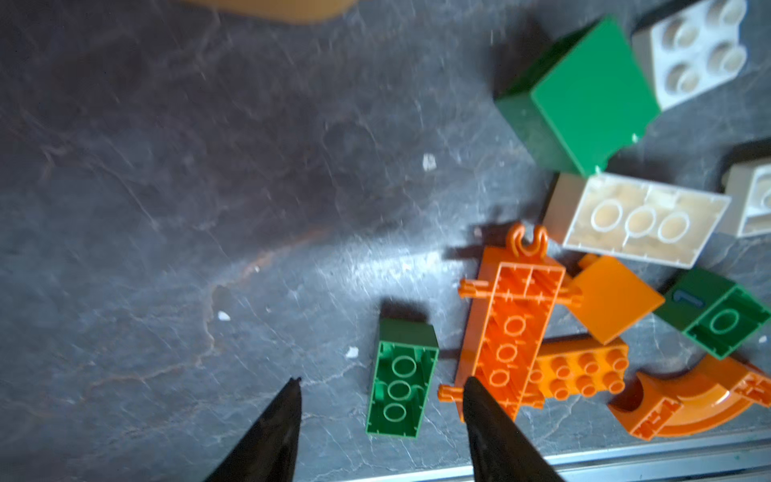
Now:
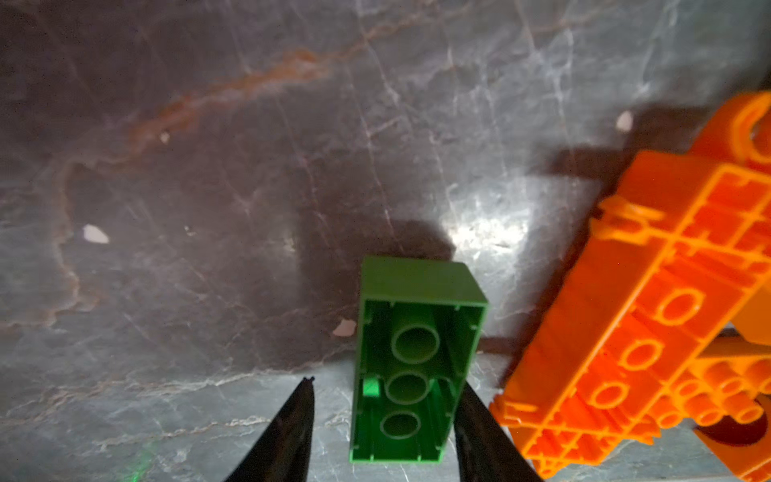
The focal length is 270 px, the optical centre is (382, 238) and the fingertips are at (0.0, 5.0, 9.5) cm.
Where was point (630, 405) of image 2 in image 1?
[515, 383]
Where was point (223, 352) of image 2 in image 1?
[286, 372]
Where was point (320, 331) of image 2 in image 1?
[338, 355]
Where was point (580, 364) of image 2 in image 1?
[474, 361]
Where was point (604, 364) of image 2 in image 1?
[492, 360]
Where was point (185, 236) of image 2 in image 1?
[266, 312]
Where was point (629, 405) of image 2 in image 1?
[514, 383]
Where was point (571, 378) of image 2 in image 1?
[472, 369]
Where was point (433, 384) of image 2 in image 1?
[413, 389]
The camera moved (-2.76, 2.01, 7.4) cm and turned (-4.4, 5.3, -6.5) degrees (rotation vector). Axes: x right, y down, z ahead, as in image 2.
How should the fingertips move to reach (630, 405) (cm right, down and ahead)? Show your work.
Match in image 1: (515, 383)
Lens distortion: small
Without the rotation = (515, 383) rotated by (4.4, -5.3, 6.5) degrees = (466, 364)
Parallax in x = 466 - 630 = -164 px
Pixels from centre = 466 - 382 = 84 px
Depth = (focal length × move right - pixels from centre × move ahead) / parallax = (270 × (-2.76) - 84 × 7.4) / (-164) = (-745.2 - 621.6) / (-164) = -1366.8 / (-164) = 8.3 cm
Right of the camera ≈ 7.7 cm
Down from the camera ≈ 4.8 cm
Offset = (right, down, depth) - fingertips = (7.7, 4.8, 8.3) - (0.0, 5.0, 9.5) = (7.7, -0.2, -1.2) cm
Between the fingers? no
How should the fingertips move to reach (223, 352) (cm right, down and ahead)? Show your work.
Match in image 1: (286, 372)
Lens distortion: small
Without the rotation = (286, 372) rotated by (4.4, -5.3, 6.5) degrees = (247, 339)
Parallax in x = 247 - 223 = 24 px
Pixels from centre = 247 - 382 = -135 px
Depth = (focal length × move right - pixels from centre × move ahead) / parallax = (270 × (-2.76) - (-135) × 7.4) / 24 = (-745.2 - (-999)) / 24 = 253.8 / 24 = 10.6 cm
Right of the camera ≈ -6.2 cm
Down from the camera ≈ 4.2 cm
Offset = (right, down, depth) - fingertips = (-6.2, 4.2, 10.6) - (0.0, 5.0, 9.5) = (-6.2, -0.8, 1.1) cm
Between the fingers? no
